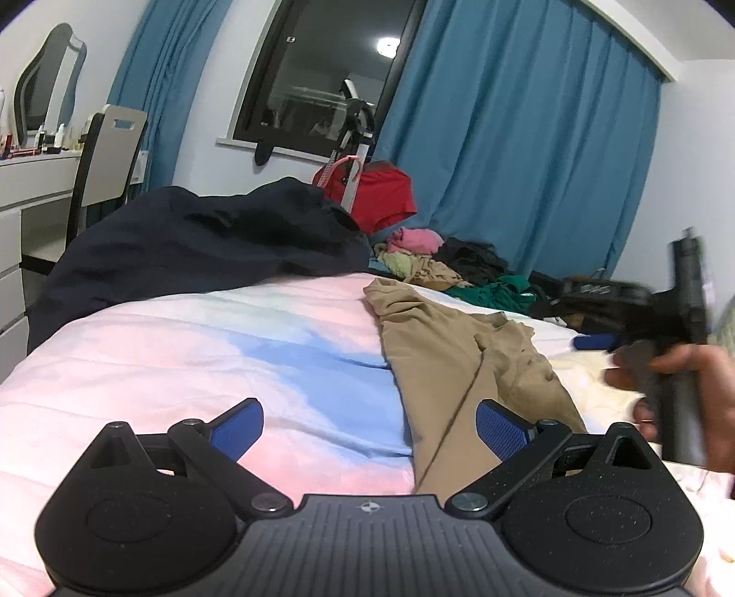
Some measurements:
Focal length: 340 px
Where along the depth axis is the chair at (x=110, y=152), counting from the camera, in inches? 31.4 inches.
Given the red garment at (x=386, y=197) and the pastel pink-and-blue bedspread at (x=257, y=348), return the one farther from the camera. The red garment.
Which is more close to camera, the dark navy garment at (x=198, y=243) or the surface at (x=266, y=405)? The surface at (x=266, y=405).
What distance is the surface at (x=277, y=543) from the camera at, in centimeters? 4.7 centimeters.
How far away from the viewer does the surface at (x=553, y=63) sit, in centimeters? 127.3 centimeters.
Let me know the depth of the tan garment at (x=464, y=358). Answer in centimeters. 37.3 centimeters.
